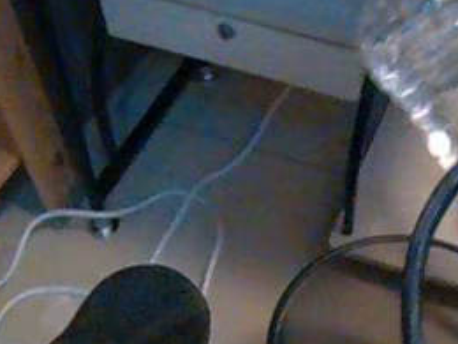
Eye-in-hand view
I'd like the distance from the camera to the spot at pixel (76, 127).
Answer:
90.9 centimetres.
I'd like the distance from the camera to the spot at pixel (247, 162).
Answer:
104.8 centimetres.
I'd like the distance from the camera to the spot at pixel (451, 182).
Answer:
21.6 centimetres.
